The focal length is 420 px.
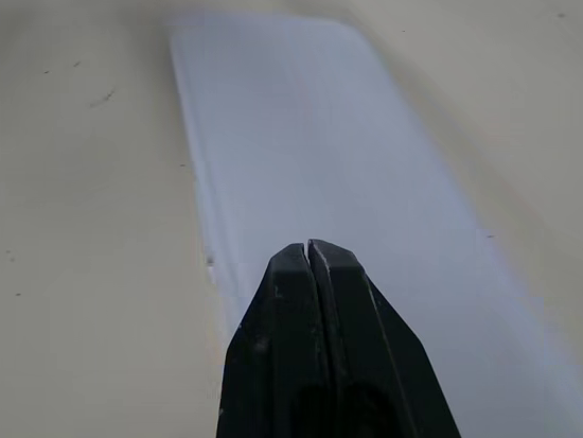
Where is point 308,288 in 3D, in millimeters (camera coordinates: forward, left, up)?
(72, -3, -12)

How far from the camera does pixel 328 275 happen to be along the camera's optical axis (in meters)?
0.074

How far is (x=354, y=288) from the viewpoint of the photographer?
0.234ft

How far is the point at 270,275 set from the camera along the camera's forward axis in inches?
2.98

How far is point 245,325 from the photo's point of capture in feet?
0.225

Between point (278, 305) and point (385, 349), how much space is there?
18mm

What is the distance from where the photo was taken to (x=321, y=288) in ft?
0.240

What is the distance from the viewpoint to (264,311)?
0.226 ft

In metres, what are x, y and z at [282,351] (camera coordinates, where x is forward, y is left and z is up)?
(0.062, 0.001, -0.019)

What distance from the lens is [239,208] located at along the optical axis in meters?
0.125

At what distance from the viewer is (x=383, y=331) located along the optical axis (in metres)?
0.066

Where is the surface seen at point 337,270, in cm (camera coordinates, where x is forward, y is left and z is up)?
(7.5, -0.8, -0.9)

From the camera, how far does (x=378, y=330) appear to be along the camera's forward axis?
6.5cm
